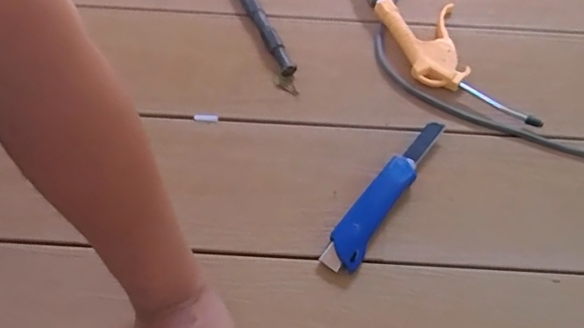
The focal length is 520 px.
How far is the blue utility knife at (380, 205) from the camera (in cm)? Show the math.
Edge pixels: (428, 123), (333, 272)
True size across the line of sight ≈ 17.8 cm
Size in the image = √((428 − 333)² + (272 − 123)²) = 177 px
Distance from the camera = focal length × true size / size in the image = 520 × 17.8 / 177 = 52.3 cm
